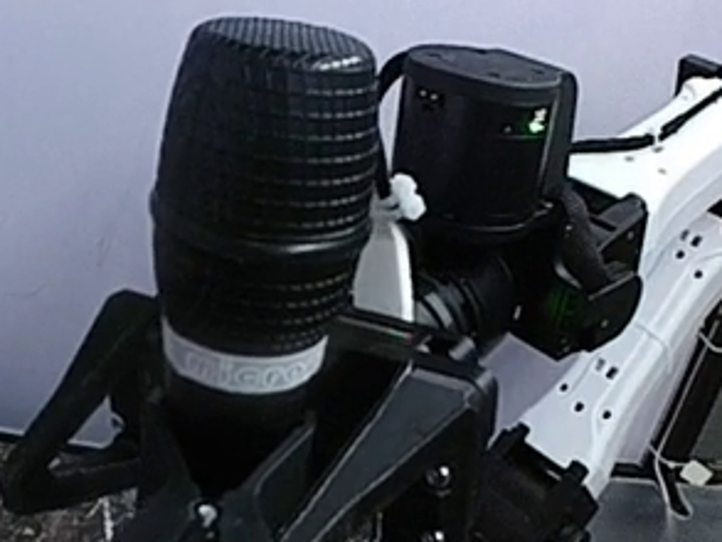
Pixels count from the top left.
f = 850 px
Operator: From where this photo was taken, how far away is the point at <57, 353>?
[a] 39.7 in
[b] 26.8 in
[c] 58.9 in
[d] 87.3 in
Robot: [b] 26.8 in
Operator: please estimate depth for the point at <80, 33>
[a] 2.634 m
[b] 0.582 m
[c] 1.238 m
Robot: [b] 0.582 m
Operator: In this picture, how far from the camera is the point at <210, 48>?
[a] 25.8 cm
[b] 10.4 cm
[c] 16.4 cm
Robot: [c] 16.4 cm
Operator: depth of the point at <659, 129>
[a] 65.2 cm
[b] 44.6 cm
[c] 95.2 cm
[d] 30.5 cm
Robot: [b] 44.6 cm
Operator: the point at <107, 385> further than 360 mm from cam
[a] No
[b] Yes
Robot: [a] No
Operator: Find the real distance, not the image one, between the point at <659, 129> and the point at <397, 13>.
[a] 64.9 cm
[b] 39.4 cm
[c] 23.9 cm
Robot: [c] 23.9 cm
